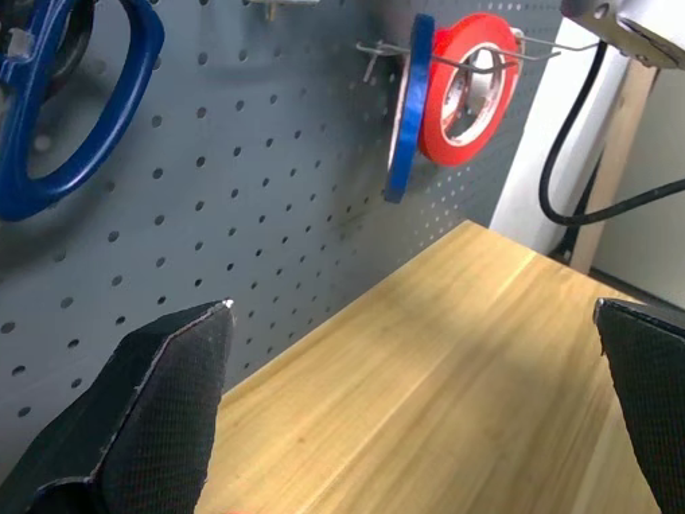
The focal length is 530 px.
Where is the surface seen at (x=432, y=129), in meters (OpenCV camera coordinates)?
(0.066, -0.092, 0.386)

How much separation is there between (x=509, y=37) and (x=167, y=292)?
309mm

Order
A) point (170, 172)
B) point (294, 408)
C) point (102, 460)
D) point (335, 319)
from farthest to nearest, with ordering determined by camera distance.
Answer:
point (335, 319), point (294, 408), point (170, 172), point (102, 460)

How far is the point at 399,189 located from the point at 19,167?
0.236m

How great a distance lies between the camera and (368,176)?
0.406 m

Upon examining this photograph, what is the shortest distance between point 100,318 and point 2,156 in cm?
13.8

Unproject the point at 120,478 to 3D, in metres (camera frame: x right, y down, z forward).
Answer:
(-0.026, 0.026, 0.062)

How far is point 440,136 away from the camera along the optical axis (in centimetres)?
40.1

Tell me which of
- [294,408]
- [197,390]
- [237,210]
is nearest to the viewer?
[197,390]

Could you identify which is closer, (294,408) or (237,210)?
(237,210)

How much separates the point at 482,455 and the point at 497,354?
0.109 meters

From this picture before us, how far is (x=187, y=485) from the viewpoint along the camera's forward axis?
0.259 ft

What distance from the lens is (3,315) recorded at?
0.705 ft

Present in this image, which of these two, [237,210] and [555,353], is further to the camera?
[555,353]

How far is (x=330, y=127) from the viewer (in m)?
0.334

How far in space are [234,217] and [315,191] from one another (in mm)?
71

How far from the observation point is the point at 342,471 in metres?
0.335

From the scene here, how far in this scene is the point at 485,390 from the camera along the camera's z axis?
0.413 metres

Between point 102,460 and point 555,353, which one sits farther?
point 555,353

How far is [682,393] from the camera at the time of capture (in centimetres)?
7.3

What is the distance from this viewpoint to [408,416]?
379mm

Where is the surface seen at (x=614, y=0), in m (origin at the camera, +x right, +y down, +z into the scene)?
(0.110, -0.104, 0.211)

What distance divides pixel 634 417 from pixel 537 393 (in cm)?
36.1
